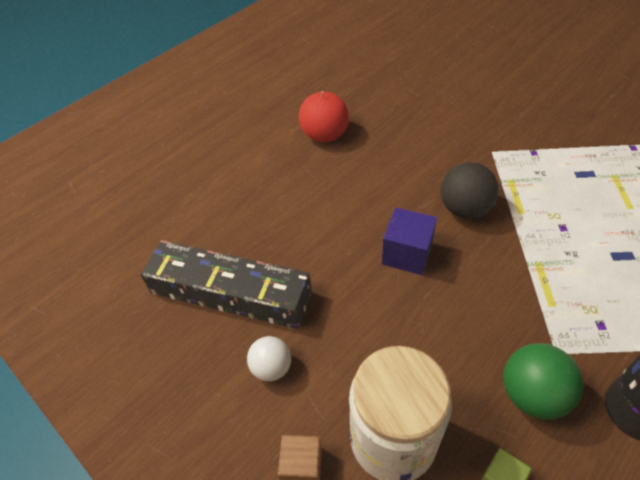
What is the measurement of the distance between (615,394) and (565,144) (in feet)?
1.201

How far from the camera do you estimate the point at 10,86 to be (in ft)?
6.332

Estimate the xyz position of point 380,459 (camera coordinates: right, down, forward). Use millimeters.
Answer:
(48, 172, 415)

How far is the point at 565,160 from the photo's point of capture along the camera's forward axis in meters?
0.696

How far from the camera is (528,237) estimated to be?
621 millimetres

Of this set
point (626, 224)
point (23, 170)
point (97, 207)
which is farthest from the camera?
point (23, 170)

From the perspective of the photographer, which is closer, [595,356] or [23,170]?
[595,356]

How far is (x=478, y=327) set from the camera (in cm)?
55.2

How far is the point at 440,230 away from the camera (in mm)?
635

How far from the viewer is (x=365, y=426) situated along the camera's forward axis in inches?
15.54

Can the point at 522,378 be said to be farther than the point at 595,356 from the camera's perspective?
No

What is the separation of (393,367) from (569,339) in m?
0.238

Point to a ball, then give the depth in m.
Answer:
(469, 190), 0.595 m

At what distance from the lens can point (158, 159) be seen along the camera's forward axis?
74.0 cm

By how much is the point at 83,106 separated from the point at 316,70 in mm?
371

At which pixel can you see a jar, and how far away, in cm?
(398, 412), 38.3 cm

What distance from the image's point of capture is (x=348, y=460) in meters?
0.477

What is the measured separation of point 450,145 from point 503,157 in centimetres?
7.2

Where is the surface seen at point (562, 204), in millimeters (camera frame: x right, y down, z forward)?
(298, -44, 650)
